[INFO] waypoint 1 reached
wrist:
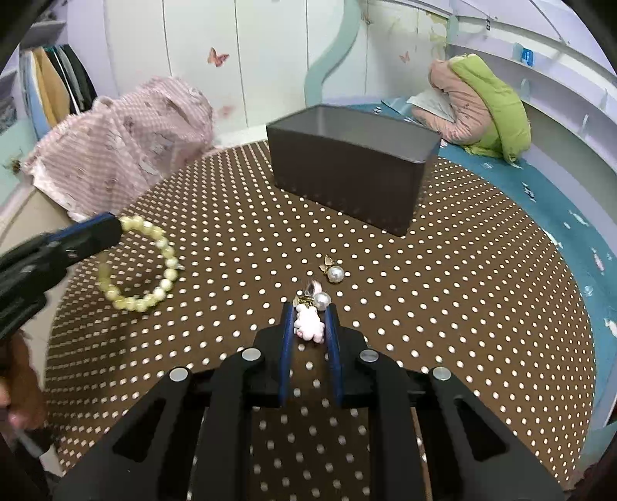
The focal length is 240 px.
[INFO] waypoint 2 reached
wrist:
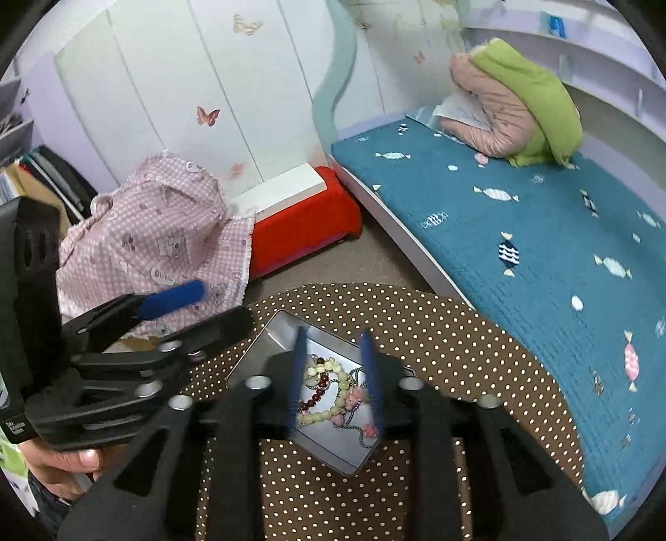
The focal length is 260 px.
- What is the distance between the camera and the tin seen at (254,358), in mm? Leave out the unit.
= 219
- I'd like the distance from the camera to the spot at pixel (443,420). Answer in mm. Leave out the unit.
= 61
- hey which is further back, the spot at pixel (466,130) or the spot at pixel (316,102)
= spot at pixel (316,102)
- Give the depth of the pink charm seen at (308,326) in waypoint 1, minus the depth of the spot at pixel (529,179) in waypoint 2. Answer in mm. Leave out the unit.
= -622
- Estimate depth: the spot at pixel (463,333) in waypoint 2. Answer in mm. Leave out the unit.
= 241
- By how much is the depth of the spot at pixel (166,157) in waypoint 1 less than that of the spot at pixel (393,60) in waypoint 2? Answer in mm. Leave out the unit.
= 302
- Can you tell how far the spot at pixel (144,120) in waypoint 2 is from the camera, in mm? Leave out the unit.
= 855
